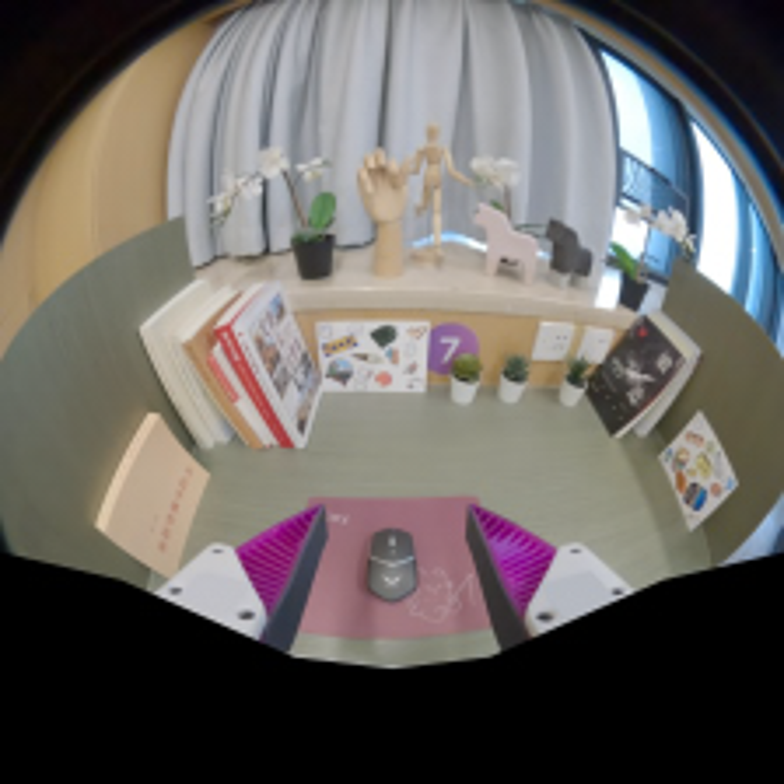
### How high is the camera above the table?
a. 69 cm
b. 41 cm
b.

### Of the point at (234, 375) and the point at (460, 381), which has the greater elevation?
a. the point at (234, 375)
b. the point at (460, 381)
a.

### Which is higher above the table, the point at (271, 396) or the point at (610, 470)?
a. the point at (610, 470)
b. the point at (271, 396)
b.

